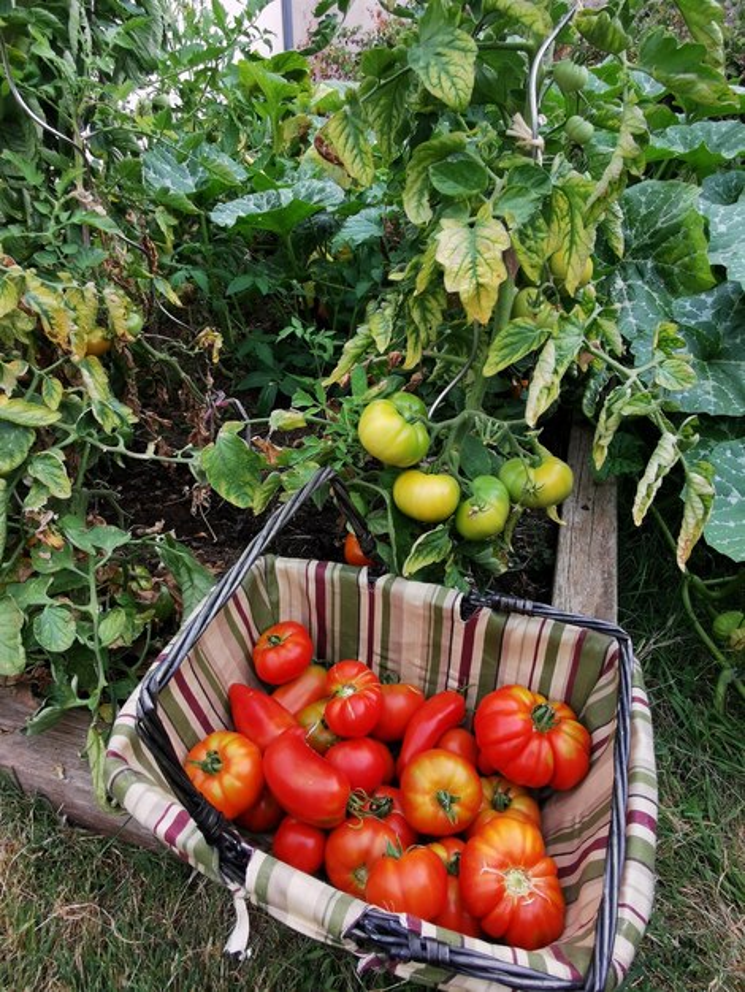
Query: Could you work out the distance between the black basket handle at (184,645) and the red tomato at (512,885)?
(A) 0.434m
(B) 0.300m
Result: (B)
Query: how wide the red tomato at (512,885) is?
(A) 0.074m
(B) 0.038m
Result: (A)
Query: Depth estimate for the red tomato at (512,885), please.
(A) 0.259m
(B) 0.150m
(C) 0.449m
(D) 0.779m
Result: (D)
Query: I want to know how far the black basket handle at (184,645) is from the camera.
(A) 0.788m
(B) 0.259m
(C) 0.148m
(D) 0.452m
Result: (A)
